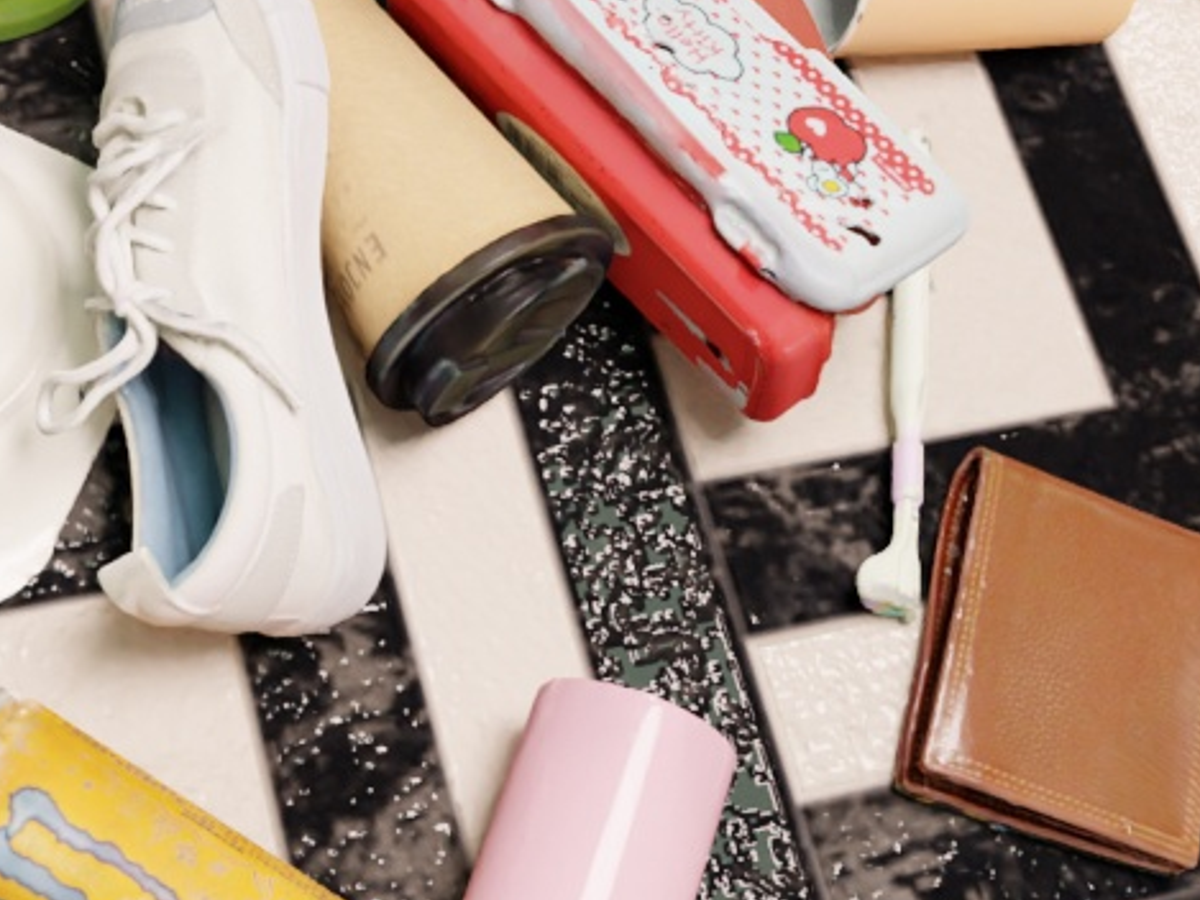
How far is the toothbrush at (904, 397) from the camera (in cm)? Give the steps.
Opposite edges: (904, 278), (892, 620)
Physical size across the line of sight ~ 12.1 cm
Apparent size = sqrt((904 - 892)**2 + (620 - 278)**2) = 342 px
Focal length ~ 2350 px
Depth = focal length * physical size / apparent size = 2350 * 12.1 / 342 = 83.1 cm
